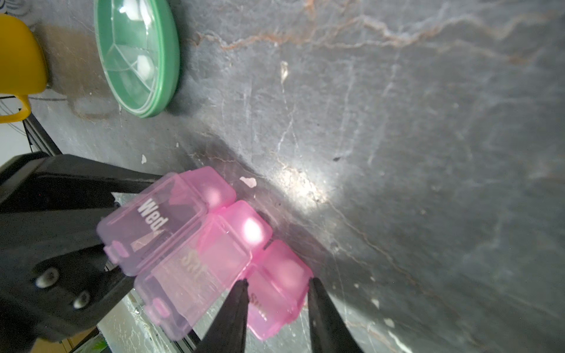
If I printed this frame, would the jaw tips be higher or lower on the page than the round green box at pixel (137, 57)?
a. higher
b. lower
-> b
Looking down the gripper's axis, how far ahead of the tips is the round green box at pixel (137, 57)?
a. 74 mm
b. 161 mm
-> a
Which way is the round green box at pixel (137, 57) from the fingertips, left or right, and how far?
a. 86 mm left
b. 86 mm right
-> a
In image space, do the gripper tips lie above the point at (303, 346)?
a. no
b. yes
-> b
